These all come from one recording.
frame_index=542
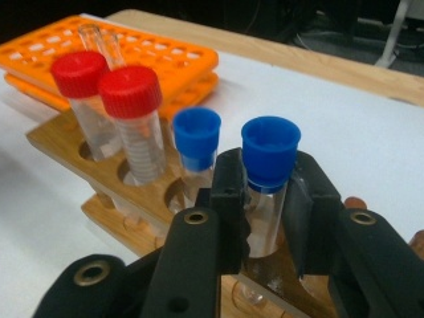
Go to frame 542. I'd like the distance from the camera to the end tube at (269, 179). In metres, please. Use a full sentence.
Seen from the camera, the end tube at (269, 179) lies at a depth of 0.075 m.
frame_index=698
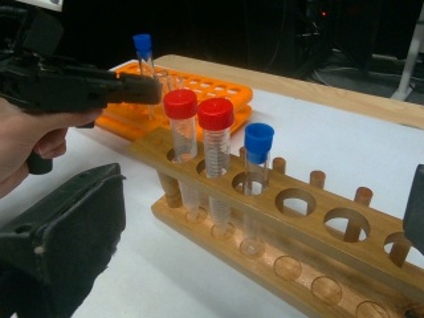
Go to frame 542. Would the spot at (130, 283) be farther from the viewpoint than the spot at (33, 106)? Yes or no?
No
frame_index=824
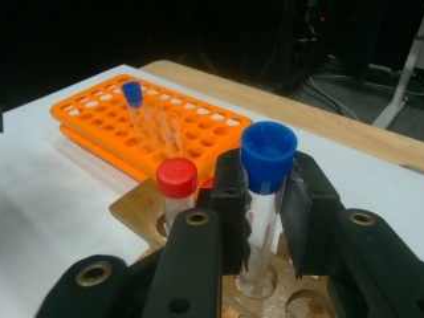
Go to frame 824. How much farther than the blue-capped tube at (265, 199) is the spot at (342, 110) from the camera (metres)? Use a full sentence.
The spot at (342, 110) is more remote from the camera than the blue-capped tube at (265, 199) by 1.478 m.
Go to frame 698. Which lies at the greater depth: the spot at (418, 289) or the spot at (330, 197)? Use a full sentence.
Of the two, the spot at (418, 289) and the spot at (330, 197), the farther is the spot at (330, 197).
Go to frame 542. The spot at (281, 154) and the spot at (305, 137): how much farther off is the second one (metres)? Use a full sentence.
Along the optical axis, the spot at (305, 137) is offset behind the spot at (281, 154) by 0.191 m.
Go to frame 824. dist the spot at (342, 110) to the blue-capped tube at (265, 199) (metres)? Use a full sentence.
The distance of the spot at (342, 110) from the blue-capped tube at (265, 199) is about 1.667 m.
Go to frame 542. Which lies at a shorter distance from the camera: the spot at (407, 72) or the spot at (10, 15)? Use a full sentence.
Comparing how far the spot at (407, 72) and the spot at (10, 15) are from the camera, the nearer is the spot at (10, 15).
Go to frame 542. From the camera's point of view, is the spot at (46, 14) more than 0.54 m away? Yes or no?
Yes
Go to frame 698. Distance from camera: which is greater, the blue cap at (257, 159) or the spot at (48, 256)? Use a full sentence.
Of the blue cap at (257, 159) and the spot at (48, 256), the more distant from the viewpoint is the blue cap at (257, 159).
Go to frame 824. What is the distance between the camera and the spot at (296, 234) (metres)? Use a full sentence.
The camera sees the spot at (296, 234) at a depth of 0.078 m.
